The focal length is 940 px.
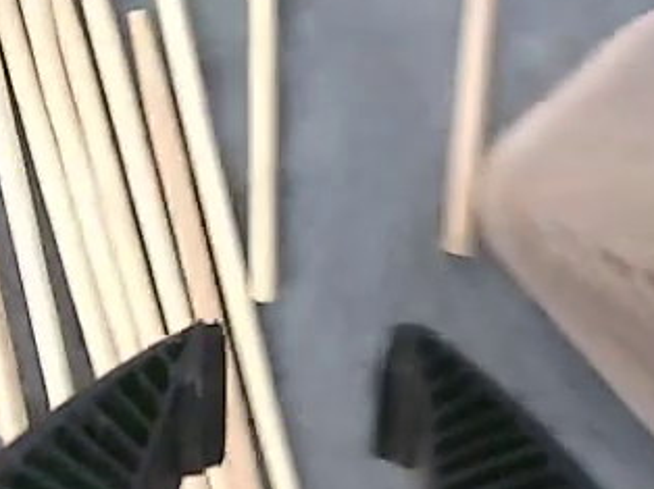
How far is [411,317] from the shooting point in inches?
8.63

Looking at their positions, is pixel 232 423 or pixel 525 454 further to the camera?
pixel 232 423

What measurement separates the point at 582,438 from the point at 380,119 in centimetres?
9.0

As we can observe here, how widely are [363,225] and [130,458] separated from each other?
0.117m

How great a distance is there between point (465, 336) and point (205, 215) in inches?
2.63

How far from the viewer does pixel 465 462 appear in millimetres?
104

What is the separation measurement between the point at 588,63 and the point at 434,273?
6.1cm

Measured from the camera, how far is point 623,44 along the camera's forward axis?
0.219 metres

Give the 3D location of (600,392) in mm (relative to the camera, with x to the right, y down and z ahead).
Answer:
(65, 35, 227)

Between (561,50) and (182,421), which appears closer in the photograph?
(182,421)

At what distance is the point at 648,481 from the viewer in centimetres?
23.1

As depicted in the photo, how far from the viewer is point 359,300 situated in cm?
21.7

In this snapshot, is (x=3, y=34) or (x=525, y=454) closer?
(x=525, y=454)

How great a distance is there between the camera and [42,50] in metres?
0.203

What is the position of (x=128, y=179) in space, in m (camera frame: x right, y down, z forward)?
(-0.045, -0.015, 0.209)

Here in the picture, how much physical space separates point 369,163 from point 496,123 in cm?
3.1

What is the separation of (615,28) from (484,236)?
0.058 metres

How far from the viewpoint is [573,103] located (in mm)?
213

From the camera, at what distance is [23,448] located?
10.3 cm

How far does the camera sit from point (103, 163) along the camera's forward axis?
0.207 metres

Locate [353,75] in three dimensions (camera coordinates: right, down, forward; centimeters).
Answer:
(0.6, -3.8, 21.2)
